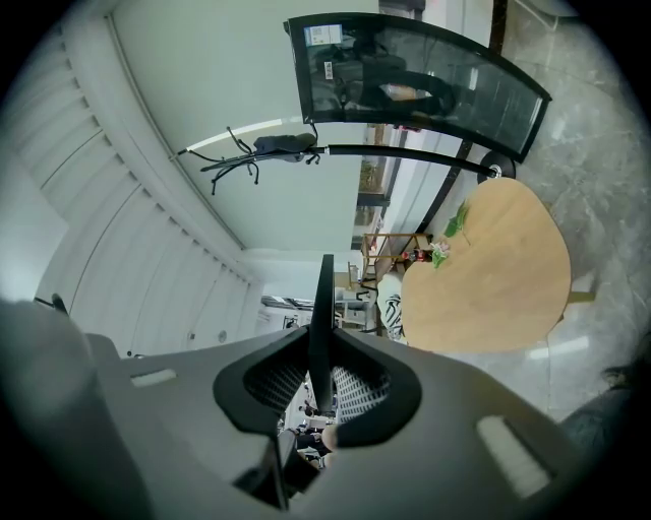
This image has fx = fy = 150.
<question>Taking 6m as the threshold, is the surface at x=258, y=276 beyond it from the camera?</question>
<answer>No</answer>
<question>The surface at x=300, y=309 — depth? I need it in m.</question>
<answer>7.306</answer>
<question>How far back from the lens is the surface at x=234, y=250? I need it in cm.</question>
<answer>237.4</answer>
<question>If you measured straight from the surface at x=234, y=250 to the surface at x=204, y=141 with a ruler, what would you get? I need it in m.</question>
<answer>1.740</answer>
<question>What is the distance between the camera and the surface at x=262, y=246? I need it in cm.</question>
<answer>239.6</answer>
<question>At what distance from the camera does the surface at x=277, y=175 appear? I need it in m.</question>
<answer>1.291</answer>
